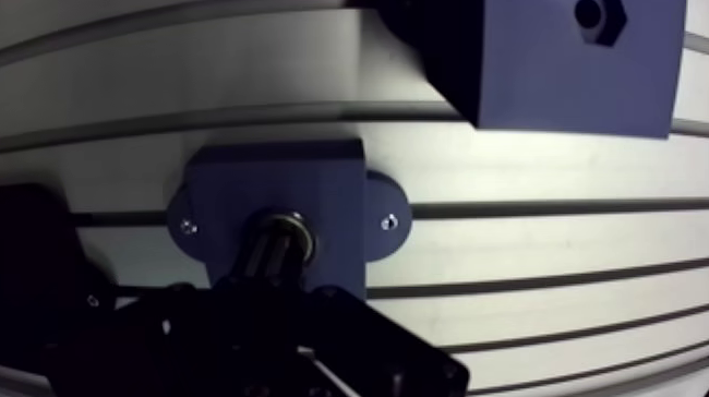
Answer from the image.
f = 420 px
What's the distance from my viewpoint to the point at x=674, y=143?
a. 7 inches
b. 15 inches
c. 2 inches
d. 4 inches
a
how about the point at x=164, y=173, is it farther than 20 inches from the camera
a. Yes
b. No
b
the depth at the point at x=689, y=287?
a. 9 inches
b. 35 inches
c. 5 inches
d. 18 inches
a
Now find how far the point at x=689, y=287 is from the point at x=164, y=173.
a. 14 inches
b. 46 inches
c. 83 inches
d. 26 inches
a
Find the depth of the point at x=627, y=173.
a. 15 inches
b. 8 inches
b
